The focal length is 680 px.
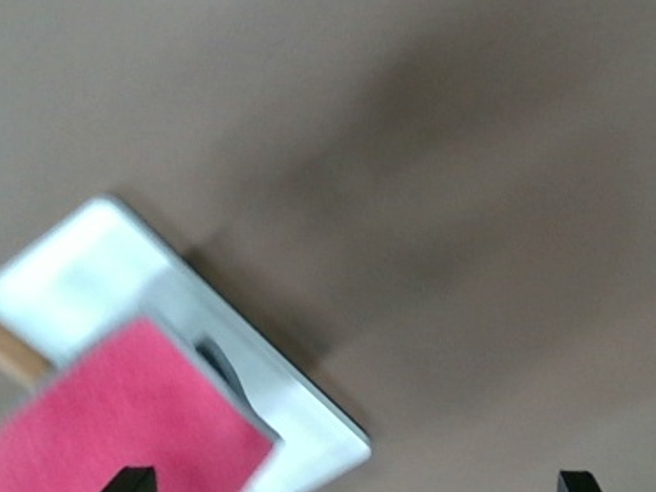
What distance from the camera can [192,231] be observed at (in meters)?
0.394

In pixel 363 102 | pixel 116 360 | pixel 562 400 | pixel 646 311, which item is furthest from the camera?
pixel 562 400

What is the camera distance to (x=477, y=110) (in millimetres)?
350

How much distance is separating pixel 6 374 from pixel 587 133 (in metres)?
0.382

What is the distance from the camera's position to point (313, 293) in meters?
0.411

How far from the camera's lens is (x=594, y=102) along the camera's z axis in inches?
13.54

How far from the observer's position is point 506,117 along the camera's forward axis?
1.150 ft

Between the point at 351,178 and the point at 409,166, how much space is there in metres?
0.032

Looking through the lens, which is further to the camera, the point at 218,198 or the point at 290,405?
the point at 290,405

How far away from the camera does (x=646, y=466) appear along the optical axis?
1.557 feet

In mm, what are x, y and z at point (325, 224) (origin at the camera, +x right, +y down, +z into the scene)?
(-1, -13, 388)

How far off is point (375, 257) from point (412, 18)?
0.452 ft

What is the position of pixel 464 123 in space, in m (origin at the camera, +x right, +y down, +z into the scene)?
(0.073, -0.066, 0.353)

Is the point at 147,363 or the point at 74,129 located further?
the point at 74,129

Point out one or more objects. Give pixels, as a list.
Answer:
- cloth (112, 457)

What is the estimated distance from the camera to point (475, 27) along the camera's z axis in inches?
12.95

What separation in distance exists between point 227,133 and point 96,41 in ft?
0.250

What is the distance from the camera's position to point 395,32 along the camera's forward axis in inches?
13.08
